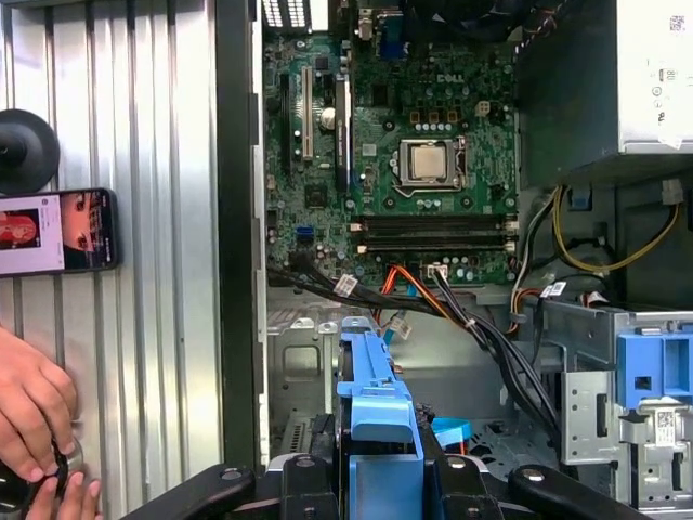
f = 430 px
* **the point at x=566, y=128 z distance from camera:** 34.2 centimetres
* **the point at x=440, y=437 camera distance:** 23.9 centimetres
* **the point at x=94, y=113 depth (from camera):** 42.2 centimetres
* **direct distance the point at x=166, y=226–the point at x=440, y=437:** 32.6 centimetres
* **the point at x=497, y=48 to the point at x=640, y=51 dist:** 16.3 centimetres
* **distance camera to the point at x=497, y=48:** 41.7 centimetres
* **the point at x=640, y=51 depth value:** 27.8 centimetres
